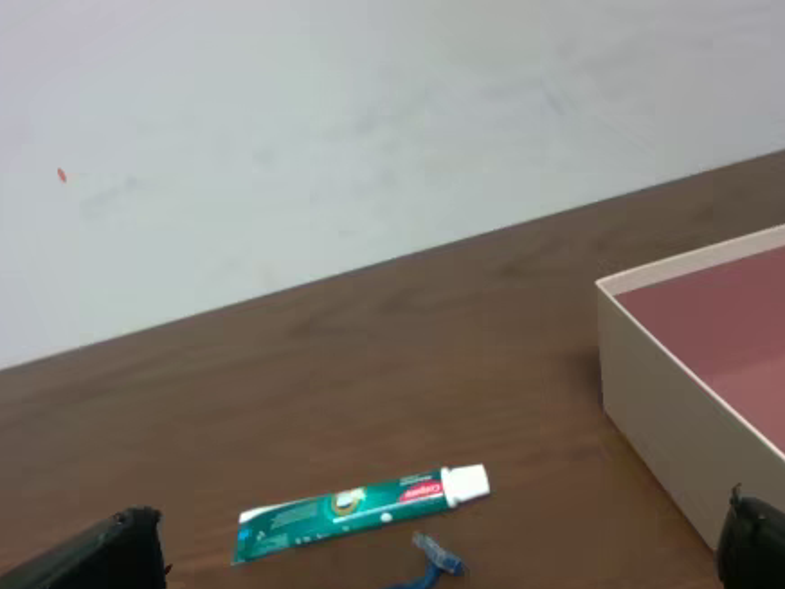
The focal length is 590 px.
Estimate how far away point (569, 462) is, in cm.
33.2
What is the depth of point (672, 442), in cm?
26.8
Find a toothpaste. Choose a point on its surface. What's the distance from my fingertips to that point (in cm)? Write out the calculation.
Where the fingertips would meet: at (423, 532), depth: about 9.5 cm
Toothpaste: at (287, 525), depth: about 32.2 cm
Ahead = object depth - fingertip depth = 32.2 - 9.5 = 22.7 cm
Right of the fingertips: about -7.8 cm
Down from the fingertips: about 7.7 cm
Total distance = sqrt(ahead^2 + right^2 + down^2) = sqrt(22.7^2 + (-7.8)^2 + 7.7^2) = 25.2 cm
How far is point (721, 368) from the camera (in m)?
0.365
